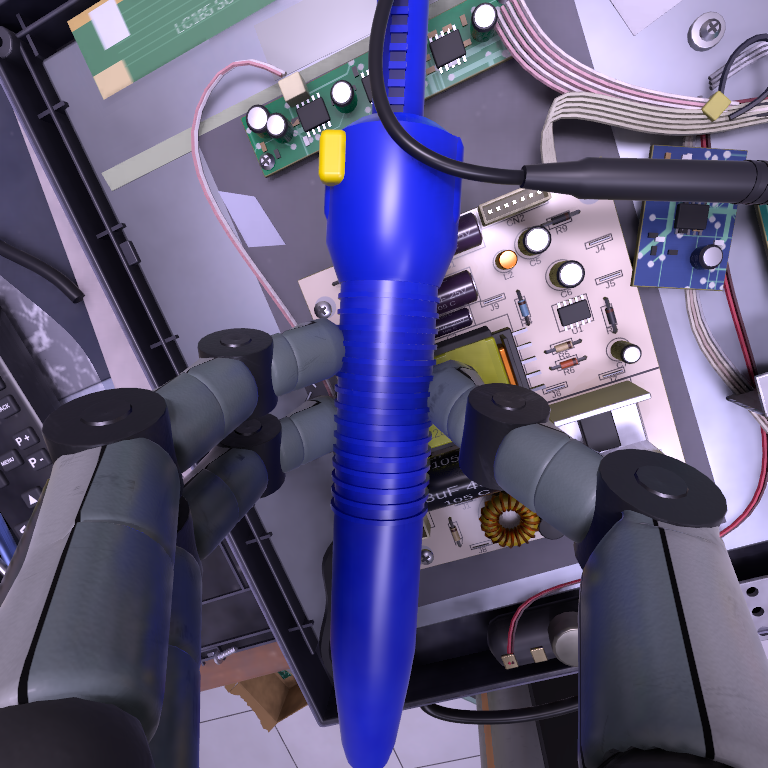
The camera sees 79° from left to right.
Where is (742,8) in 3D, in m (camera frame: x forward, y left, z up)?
(0.128, -0.099, 0.104)

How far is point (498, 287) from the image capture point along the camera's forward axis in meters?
0.147

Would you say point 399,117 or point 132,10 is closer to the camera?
point 399,117

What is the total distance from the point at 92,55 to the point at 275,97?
0.063 meters

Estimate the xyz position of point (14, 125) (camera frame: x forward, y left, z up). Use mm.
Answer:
(180, 143, 100)

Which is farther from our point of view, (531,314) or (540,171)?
(531,314)

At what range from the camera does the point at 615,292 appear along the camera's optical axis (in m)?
0.143

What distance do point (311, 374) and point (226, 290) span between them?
72 millimetres

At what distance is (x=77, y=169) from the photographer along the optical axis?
0.520ft

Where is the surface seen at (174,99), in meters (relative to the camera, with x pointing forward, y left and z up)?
(0.152, 0.069, 0.093)

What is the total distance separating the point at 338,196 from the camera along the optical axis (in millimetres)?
110

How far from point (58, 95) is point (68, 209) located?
3.9 cm

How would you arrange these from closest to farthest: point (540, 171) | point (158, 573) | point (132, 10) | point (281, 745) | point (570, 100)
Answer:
point (158, 573)
point (540, 171)
point (570, 100)
point (132, 10)
point (281, 745)

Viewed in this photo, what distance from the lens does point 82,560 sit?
49 millimetres

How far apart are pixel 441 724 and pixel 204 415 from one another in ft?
4.682

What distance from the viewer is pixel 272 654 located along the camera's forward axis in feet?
0.815

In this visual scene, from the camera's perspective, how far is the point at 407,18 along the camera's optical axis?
0.358 feet

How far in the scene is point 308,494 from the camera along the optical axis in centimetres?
17.9

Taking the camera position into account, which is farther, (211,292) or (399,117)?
(211,292)

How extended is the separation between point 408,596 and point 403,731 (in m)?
1.392

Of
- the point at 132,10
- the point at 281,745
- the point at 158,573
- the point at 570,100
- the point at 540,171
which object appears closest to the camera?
the point at 158,573

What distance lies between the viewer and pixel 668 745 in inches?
1.81

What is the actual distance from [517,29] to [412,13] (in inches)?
1.60
